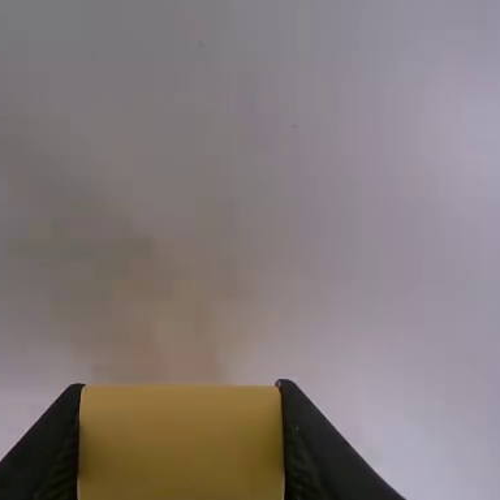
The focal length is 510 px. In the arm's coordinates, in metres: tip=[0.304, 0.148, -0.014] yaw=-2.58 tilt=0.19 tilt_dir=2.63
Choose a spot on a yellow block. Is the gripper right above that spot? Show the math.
Yellow block: pixel (181, 460)
Where the gripper would land: (179, 410)
Gap right in the image ≈ -0.001 m
Gap up in the image ≈ 0.006 m (measured parallel to the ground, though from here the point appears below the landing spot)
Image right, in the arm's axes = (cos(yaw), sin(yaw)) = (cos(-2.58), sin(-2.58)) = (-0.846, -0.533)
Image up, in the arm's axes = (-sin(yaw), cos(yaw)) = (0.533, -0.846)
Move = gap right × image right + gap up × image up = -0.001 × (-0.846, -0.533) + 0.006 × (0.533, -0.846) = (0.004, -0.005) m
Target = tip + move = (0.304, 0.148) + (0.004, -0.005) = (0.308, 0.143) m
Length of the move = √(0.004² + (-0.005)²) = 0.006 m
Lined up (within 0.02 m)? 0.006 < 0.02, so yes
